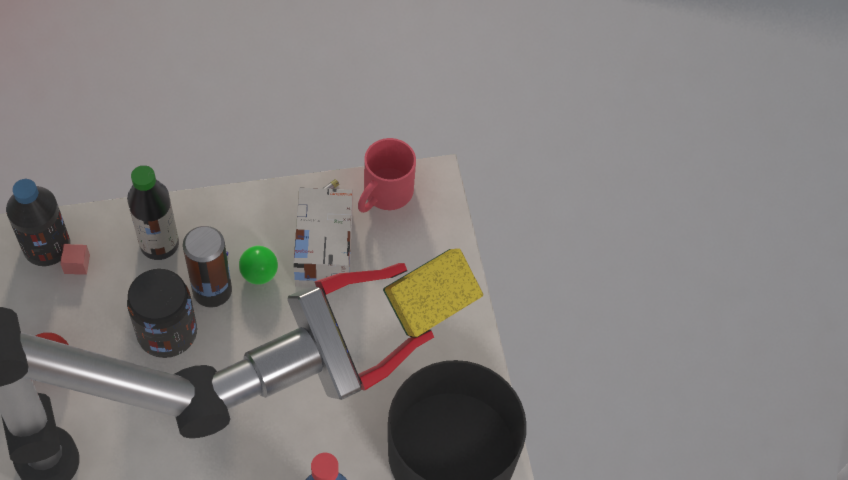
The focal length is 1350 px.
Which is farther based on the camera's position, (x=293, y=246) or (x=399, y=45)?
(x=399, y=45)

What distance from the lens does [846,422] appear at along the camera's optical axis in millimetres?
2712

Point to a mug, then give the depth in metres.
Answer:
(388,175), 1.928 metres

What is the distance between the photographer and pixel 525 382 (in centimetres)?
272.2

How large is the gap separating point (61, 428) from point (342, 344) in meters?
0.388

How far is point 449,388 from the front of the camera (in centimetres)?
175.1

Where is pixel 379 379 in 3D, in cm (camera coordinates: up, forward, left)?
(-16.7, 161.2, 5.3)

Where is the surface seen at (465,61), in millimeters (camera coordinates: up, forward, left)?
(413, 3119, -96)

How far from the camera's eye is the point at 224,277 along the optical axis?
1.762 meters

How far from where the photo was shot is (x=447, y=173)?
193.9cm

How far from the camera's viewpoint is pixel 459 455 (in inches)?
67.78

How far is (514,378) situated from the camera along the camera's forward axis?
8.940 ft

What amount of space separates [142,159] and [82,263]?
1169 mm

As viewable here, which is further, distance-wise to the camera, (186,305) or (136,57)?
(136,57)

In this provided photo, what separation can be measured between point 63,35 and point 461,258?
176.0 centimetres

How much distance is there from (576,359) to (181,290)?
1.233 m

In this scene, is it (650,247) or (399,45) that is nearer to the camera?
(650,247)

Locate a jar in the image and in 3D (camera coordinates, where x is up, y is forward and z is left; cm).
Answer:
(162,313), at (-9.2, 168.3, 32.6)

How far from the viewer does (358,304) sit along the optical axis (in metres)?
1.827
